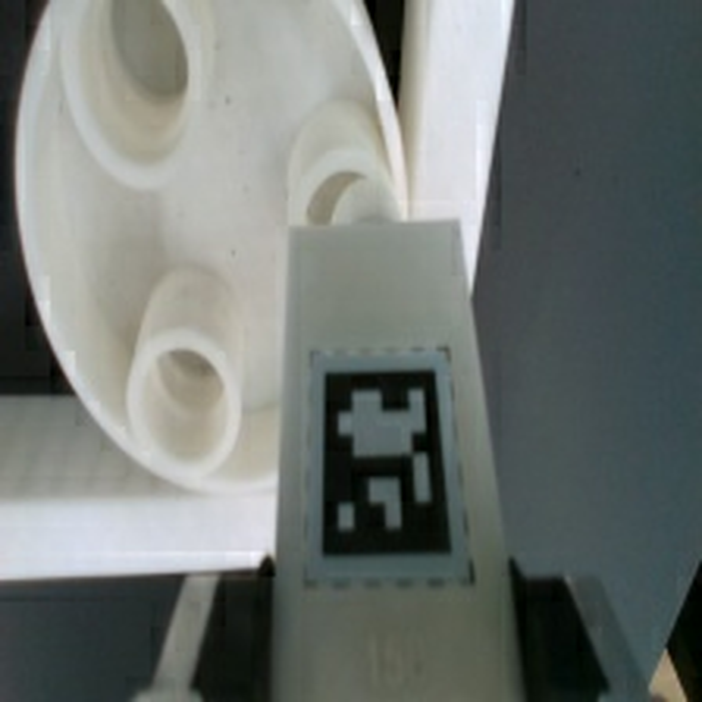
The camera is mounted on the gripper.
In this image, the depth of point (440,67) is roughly 0.125 metres.
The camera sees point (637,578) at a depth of 0.249 metres.
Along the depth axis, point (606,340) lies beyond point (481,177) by 0.062 metres.
